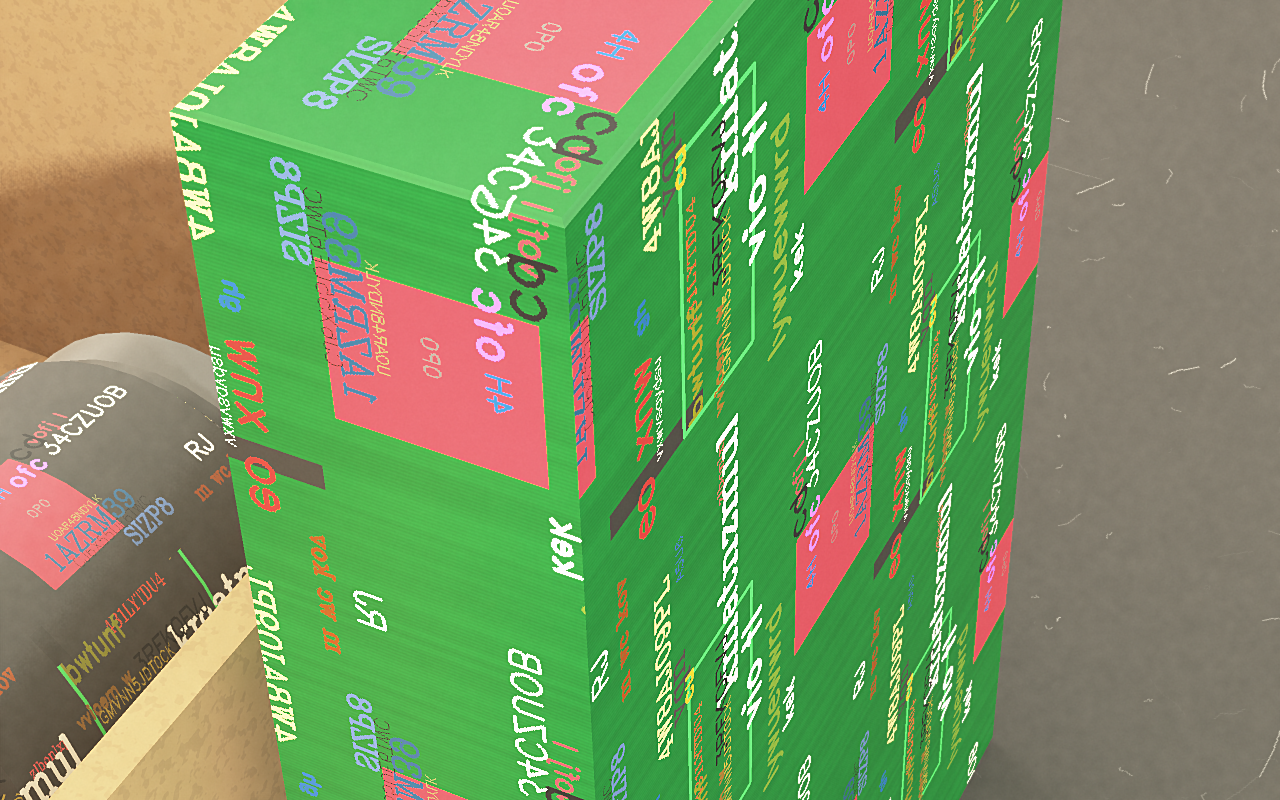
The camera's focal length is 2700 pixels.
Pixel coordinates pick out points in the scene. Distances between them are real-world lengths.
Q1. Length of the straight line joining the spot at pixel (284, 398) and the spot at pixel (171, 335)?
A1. ~34.0 cm

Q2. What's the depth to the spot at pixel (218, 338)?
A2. ~34.9 cm

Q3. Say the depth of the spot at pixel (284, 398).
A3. ~35.1 cm

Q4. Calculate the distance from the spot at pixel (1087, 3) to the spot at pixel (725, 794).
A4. ~45.9 cm

